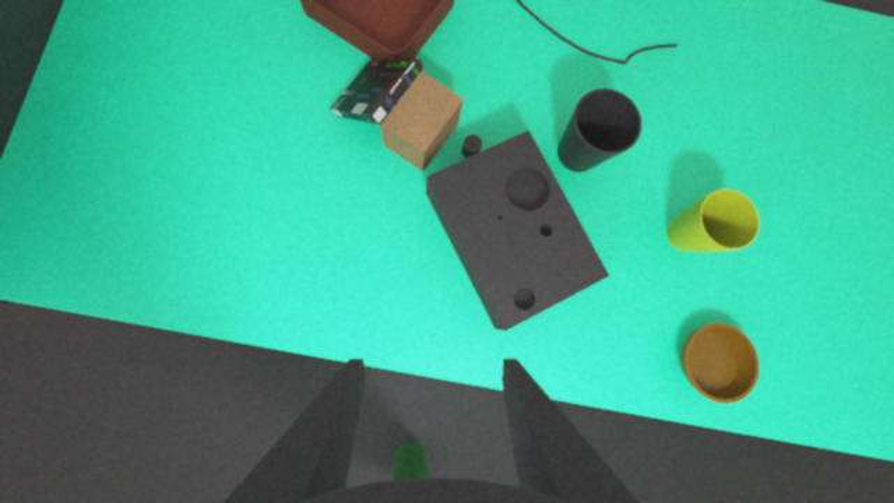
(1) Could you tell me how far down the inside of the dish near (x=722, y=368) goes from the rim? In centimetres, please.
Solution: approximately 1.9cm
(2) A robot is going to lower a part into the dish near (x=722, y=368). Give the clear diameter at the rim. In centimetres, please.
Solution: approximately 7.8cm
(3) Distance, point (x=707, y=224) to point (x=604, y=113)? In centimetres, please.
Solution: approximately 18.3cm
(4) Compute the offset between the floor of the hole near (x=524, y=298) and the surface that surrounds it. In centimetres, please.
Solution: approximately 1.3cm
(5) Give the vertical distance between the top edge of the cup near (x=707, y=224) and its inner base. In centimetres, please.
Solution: approximately 6.9cm
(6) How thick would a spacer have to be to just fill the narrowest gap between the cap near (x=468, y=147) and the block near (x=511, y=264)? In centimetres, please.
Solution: approximately 1.4cm
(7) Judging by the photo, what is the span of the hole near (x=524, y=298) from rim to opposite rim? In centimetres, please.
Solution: approximately 2.3cm
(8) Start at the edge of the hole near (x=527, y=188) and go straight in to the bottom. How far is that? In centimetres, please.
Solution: approximately 1.5cm
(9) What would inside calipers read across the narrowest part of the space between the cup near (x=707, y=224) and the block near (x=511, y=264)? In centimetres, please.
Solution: approximately 10.6cm
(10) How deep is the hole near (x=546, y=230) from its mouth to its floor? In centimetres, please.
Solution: approximately 1.4cm
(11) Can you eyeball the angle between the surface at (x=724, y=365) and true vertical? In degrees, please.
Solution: approximately 90°
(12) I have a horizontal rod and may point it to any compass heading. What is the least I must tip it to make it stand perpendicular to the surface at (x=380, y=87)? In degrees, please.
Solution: approximately 48°
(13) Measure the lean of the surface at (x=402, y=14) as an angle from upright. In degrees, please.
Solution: approximately 90°
